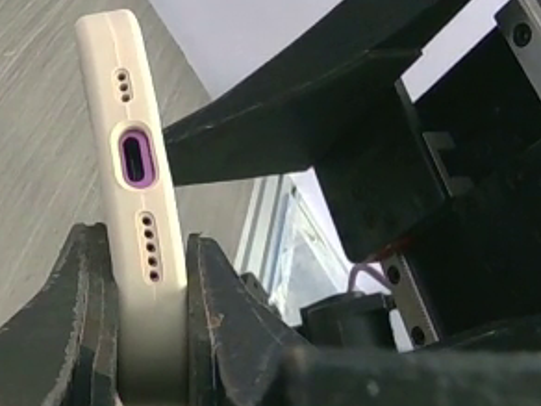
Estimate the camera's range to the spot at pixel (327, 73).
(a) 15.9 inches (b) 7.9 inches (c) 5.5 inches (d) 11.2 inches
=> b
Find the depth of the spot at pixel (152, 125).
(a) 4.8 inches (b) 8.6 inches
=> a
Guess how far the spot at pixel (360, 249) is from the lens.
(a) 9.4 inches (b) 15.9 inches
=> a
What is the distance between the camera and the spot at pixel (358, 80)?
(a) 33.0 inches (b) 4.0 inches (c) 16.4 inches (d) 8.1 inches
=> d
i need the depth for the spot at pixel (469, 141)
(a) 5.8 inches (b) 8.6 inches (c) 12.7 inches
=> b
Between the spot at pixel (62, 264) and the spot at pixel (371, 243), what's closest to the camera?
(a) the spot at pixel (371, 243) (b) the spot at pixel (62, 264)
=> b
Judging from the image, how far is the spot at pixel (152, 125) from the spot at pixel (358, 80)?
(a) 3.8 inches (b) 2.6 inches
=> a
